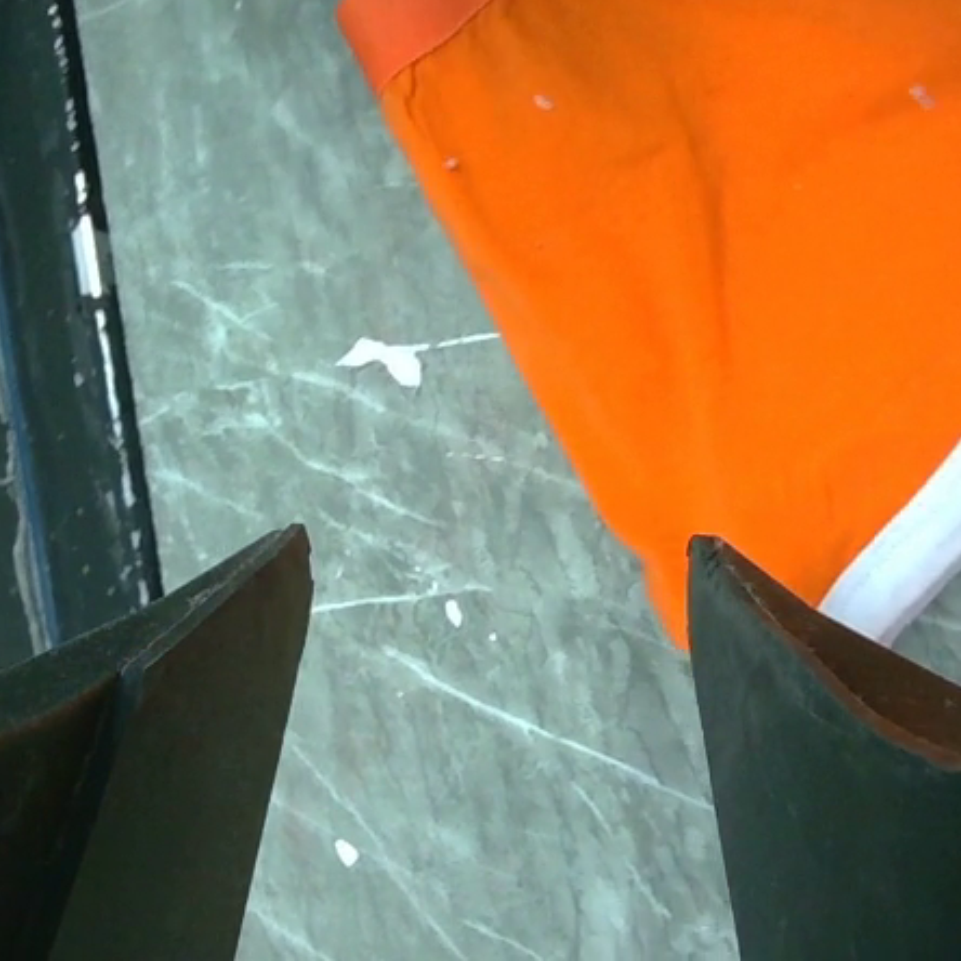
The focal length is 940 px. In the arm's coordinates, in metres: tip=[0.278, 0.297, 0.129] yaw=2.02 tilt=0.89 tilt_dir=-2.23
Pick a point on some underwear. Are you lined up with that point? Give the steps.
Underwear: pixel (871, 176)
Going straight down, the gripper lands at: (700, 475)
Gap right in the image ≈ 0.038 m
Gap up in the image ≈ 0.070 m
Image right, in the arm's axes = (cos(yaw), sin(yaw)) = (cos(2.02), sin(2.02)) = (-0.434, 0.901)
Image up, in the arm's axes = (-sin(yaw), cos(yaw)) = (-0.901, -0.434)
Move = gap right × image right + gap up × image up = 0.038 × (-0.434, 0.901) + 0.070 × (-0.901, -0.434) = (-0.080, 0.004) m
Target = tip + move = (0.278, 0.297) + (-0.080, 0.004) = (0.198, 0.301) m
Length of the move = √((-0.080)² + 0.004²) = 0.080 m
Lined up (within 0.02 m)? 0.080 ≥ 0.02, so no
